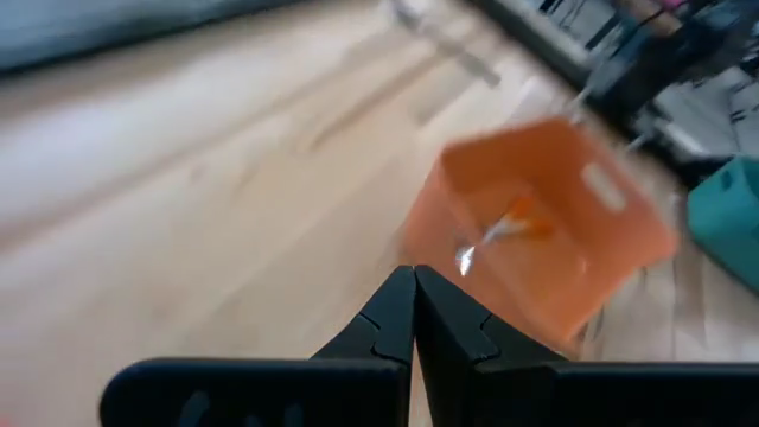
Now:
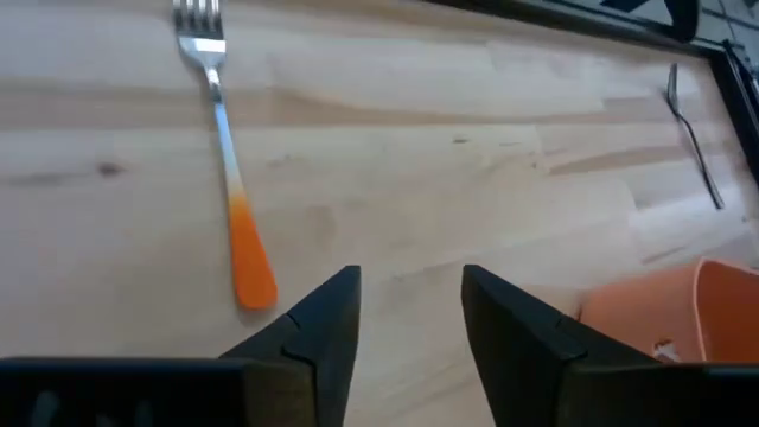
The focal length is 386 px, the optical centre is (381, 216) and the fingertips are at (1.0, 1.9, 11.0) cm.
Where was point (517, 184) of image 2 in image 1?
[283, 174]
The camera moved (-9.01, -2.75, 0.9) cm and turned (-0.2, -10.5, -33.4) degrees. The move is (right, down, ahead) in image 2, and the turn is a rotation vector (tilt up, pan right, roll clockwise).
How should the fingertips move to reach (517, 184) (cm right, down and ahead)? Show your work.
Same point in image 1: (283, 174)
Lens distortion: small
Corrected for the turn = (283, 174) rotated by (0.2, 10.5, 33.4) degrees = (390, 147)
Disparity in x = 390 - 517 = -127 px
Pixels from centre = 390 - 381 = 9 px
Depth = (focal length * move right - pixels from centre * move ahead) / disparity = (386 * (-9.01) - 9 * 0.9) / (-127) = (-3477.86 - 8.1) / (-127) = -3485.96 / (-127) = 27.4 cm
Right of the camera = (x - centre x) * depth / focal length = (517 - 381) * 27.4 / 386 = 9.7 cm
Down from the camera = (y - centre y) * depth / focal length = (184 - 216) * 27.4 / 386 = -2.3 cm
From the fingertips = (right, down, depth) - fingertips = (9.7, -2.3, 27.4) - (1.0, 1.9, 11.0) = (8.7, -4.2, 16.4) cm
Would the fingertips close on that exact spot? no
